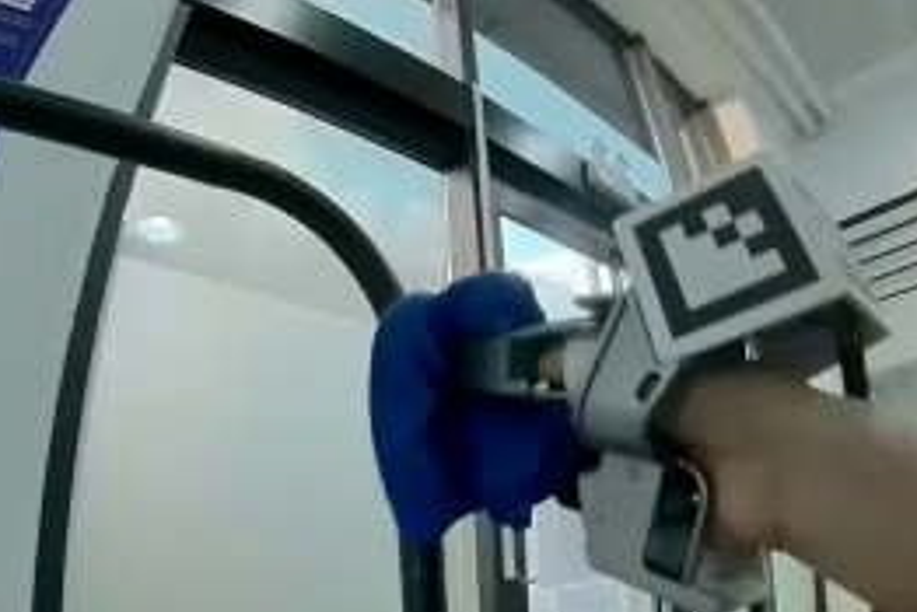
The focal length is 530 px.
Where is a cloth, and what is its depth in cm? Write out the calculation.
Position in the image: (446, 414)
Endpoints: (430, 295), (508, 527)
Span in the image = sqrt((508 - 430)^2 + (527 - 295)^2) = 245 px
Actual span ≈ 12.1 cm
Depth = focal length * actual span / span in the image = 530 * 12.1 / 245 = 26.2 cm
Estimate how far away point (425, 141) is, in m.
1.529
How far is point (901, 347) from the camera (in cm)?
325.2
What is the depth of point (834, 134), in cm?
375.3
